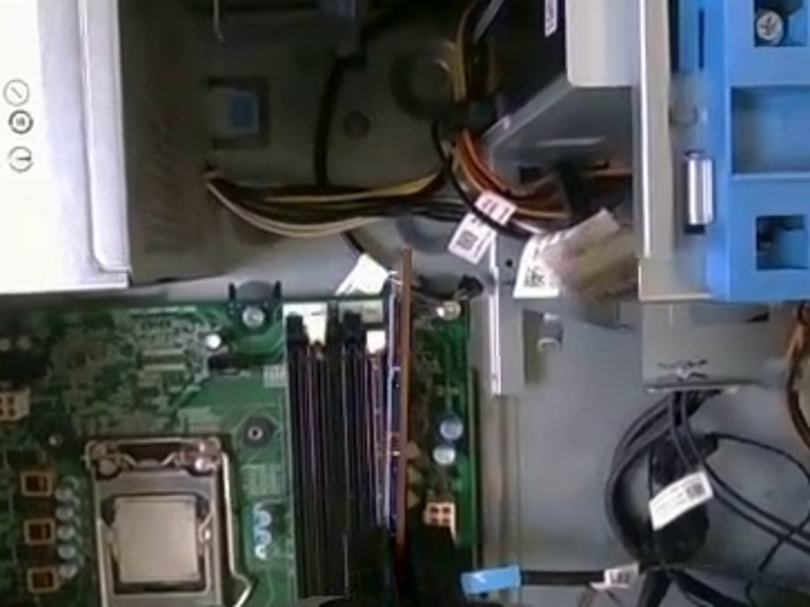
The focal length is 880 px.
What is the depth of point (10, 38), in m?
0.179
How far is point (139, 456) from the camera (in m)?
0.327
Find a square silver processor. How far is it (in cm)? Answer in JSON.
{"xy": [159, 488], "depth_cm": 32.7}
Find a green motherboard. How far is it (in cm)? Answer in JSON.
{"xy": [78, 474], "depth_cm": 33.0}
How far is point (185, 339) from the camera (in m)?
0.327
